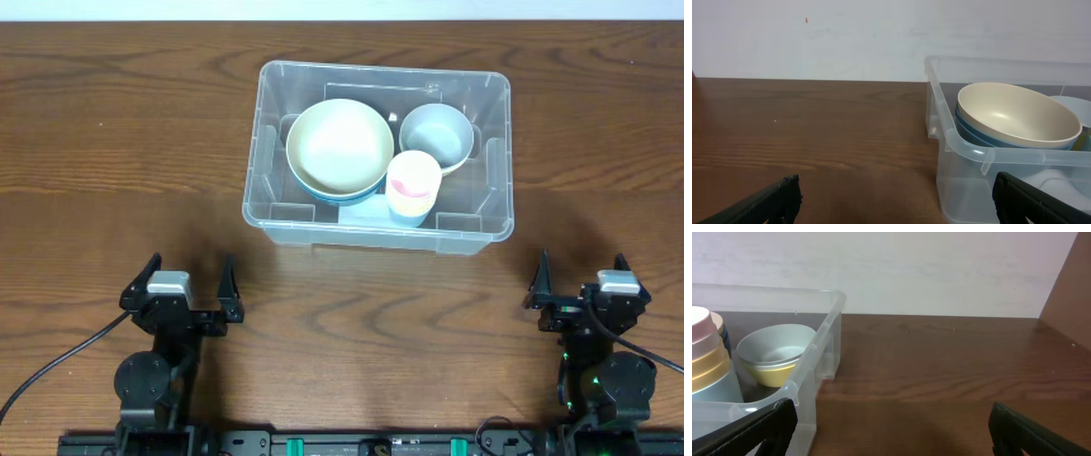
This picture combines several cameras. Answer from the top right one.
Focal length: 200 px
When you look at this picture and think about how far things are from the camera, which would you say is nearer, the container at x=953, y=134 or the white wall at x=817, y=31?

The container.

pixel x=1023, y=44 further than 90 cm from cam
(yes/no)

No.

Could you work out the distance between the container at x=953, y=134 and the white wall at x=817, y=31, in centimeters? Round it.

About 50 cm.

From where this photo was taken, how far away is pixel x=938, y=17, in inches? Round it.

About 21 in.

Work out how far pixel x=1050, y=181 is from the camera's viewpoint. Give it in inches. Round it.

About 9 in.

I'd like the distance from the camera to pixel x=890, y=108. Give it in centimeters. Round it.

About 49 cm.

